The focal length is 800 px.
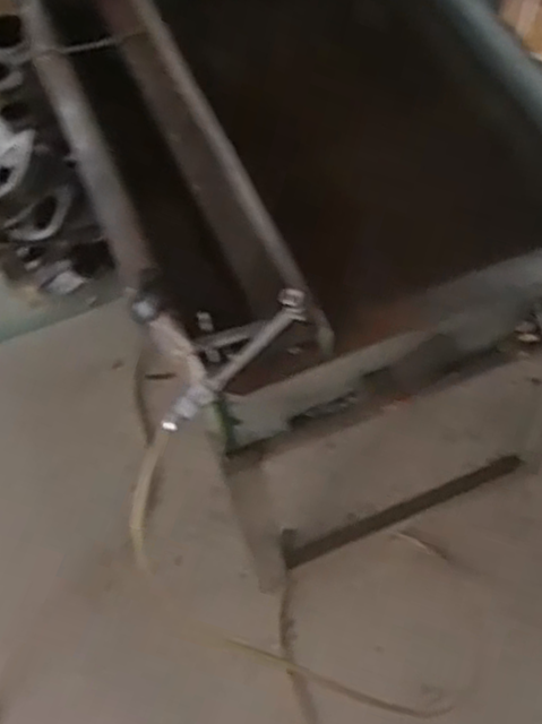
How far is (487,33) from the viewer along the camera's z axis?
107.5 centimetres

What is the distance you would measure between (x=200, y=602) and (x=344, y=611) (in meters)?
0.275

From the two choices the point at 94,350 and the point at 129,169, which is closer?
the point at 129,169

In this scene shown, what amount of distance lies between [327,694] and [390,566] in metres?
0.248

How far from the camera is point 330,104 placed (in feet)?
4.522

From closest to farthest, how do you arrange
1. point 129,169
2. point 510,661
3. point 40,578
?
point 129,169, point 510,661, point 40,578

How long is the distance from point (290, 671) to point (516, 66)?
1.065 meters

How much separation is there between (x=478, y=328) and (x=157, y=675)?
935 mm

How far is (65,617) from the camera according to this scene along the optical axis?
5.100 feet

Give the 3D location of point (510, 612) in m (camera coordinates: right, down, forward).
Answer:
(0.409, 0.428, 1.320)

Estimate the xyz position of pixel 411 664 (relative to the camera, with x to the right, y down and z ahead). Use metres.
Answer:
(0.243, 0.523, 1.353)

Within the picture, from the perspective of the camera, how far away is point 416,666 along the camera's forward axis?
1.345 meters

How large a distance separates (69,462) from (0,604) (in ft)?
1.025

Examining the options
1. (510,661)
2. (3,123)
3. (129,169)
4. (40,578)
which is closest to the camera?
(129,169)

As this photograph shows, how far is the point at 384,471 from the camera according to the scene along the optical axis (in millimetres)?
1682

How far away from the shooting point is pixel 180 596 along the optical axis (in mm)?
1535

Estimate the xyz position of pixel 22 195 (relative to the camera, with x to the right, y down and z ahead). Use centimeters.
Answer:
(-49.6, -33.6, 171.0)

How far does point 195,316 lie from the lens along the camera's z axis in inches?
31.47

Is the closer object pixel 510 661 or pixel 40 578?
pixel 510 661

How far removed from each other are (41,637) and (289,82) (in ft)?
3.592

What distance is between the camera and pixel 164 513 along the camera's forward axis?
5.187 ft

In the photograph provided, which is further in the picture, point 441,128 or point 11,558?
point 11,558

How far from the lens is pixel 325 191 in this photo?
1329 mm
